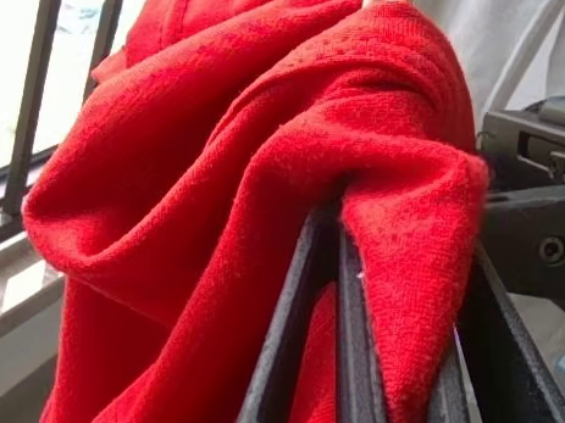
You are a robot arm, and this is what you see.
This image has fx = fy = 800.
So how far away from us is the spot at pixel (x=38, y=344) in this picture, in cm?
116.0

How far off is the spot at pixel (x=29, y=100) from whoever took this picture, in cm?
99.9

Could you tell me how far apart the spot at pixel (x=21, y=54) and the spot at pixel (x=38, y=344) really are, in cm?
41.6

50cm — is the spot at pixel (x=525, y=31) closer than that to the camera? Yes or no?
No

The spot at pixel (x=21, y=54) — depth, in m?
1.015

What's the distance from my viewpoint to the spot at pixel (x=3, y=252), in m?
1.130

